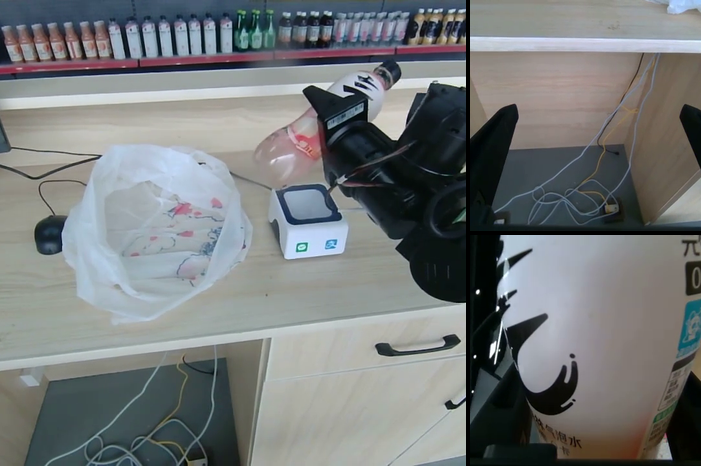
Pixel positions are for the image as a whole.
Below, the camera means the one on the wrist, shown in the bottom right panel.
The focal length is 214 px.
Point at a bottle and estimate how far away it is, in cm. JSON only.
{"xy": [607, 312], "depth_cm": 5.3}
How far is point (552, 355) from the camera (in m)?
0.06
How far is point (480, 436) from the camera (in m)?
0.07
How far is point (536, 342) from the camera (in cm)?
6.3
